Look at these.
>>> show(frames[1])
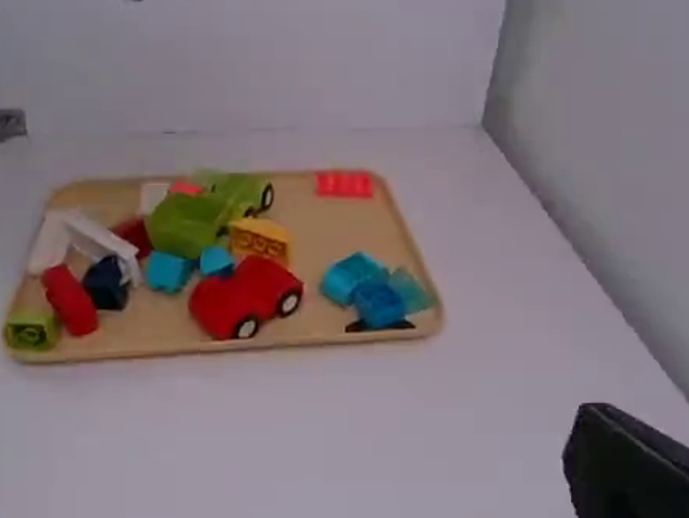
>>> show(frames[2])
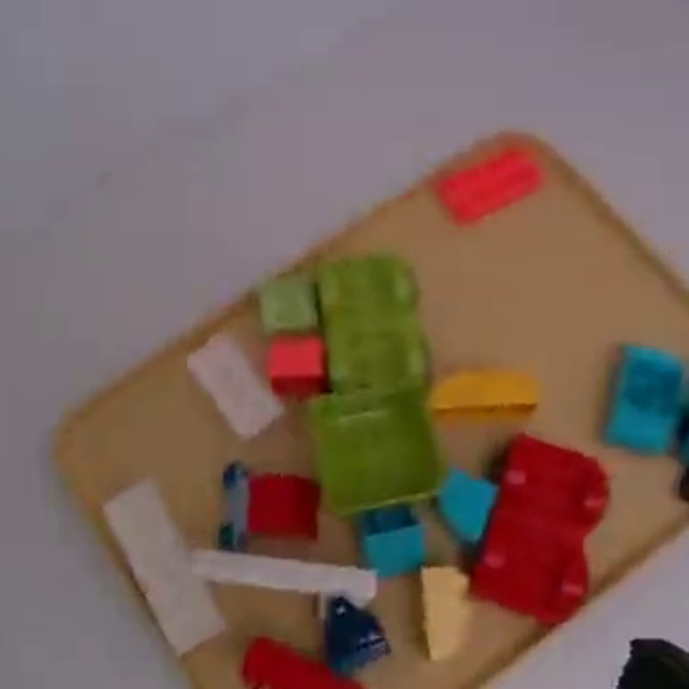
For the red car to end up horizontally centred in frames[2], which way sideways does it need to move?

left

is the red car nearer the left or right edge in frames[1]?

left

